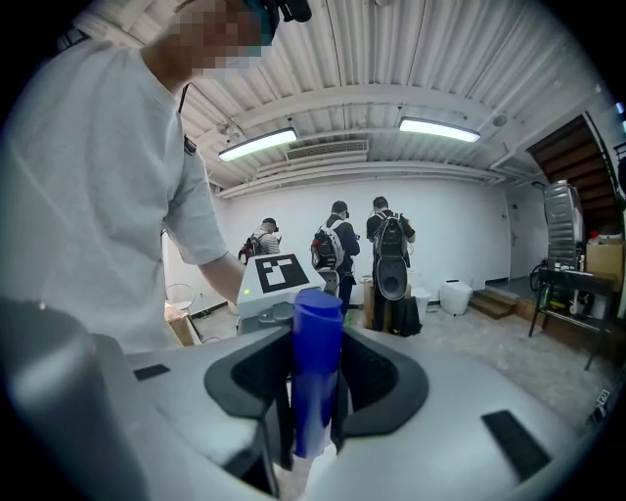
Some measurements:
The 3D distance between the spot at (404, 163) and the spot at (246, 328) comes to 3.0 m.
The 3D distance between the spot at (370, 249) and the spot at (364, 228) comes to 0.4 m.
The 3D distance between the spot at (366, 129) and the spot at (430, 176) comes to 1.7 m.
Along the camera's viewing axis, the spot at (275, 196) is 3.0 m out.
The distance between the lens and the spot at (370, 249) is 2.7 m.
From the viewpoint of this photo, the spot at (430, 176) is 2.2 m away.
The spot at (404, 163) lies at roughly 2.1 m from the camera.
